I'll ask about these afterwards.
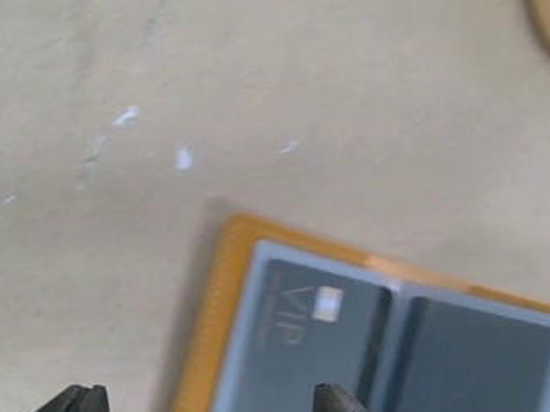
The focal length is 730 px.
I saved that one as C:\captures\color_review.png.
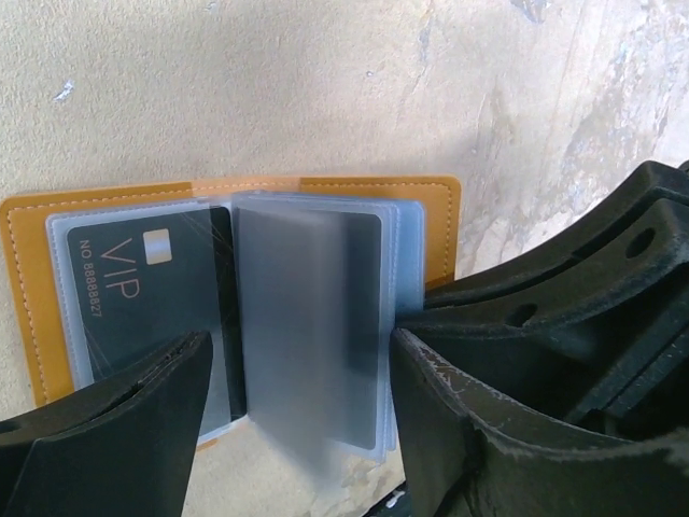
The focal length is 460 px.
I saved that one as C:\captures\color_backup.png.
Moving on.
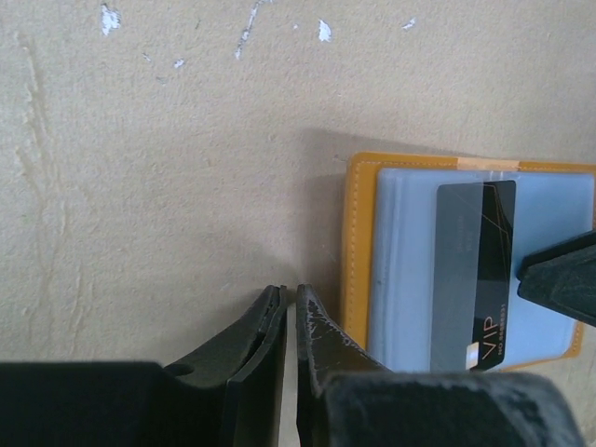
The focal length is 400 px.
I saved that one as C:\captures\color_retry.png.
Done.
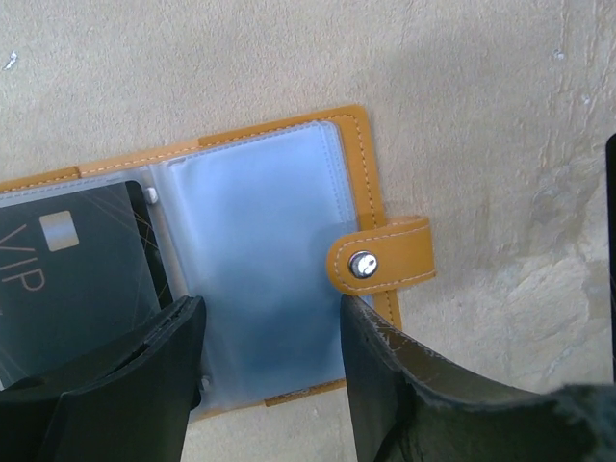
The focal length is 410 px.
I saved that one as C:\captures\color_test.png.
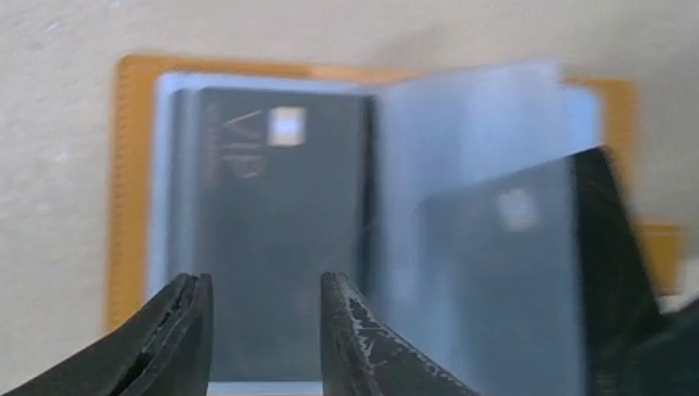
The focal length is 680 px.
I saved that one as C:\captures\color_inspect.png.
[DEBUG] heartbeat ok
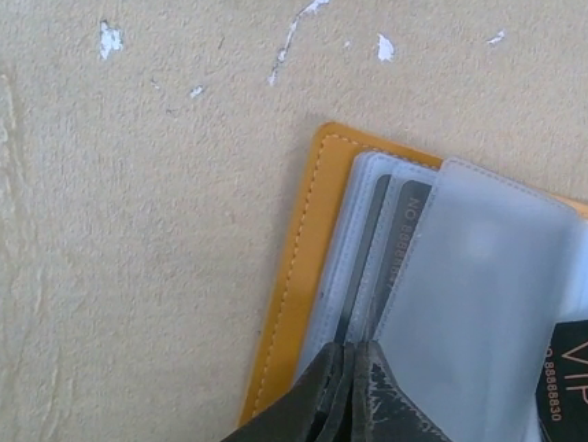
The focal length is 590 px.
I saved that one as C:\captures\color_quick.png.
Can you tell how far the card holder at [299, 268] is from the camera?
~15.7 cm
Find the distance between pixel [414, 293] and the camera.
~15.3 cm
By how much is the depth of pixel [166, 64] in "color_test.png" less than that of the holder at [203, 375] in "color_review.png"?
8.3 cm
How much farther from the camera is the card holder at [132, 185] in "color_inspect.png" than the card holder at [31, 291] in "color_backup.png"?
7.0 cm
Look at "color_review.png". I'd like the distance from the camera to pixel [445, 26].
~27.3 cm
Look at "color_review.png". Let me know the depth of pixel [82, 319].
~21.2 cm
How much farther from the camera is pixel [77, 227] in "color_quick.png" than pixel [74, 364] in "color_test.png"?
7.0 cm
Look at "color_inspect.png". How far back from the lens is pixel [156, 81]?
~20.4 cm
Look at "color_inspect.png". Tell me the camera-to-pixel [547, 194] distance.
~18.1 cm
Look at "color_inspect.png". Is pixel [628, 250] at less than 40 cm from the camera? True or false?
true
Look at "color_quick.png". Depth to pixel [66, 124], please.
~15.1 cm
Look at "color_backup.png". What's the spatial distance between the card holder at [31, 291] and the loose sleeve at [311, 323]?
~8.6 cm
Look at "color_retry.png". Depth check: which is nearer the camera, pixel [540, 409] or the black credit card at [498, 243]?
pixel [540, 409]
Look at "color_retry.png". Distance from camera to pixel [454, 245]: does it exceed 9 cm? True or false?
true
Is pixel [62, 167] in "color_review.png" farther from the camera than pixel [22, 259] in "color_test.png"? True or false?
true
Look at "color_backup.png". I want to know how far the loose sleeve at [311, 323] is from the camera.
~15.1 cm
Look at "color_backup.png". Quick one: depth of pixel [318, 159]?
~19.0 cm
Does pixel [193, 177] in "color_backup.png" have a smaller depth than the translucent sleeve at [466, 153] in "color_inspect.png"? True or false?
true
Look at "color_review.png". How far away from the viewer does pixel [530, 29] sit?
~29.3 cm
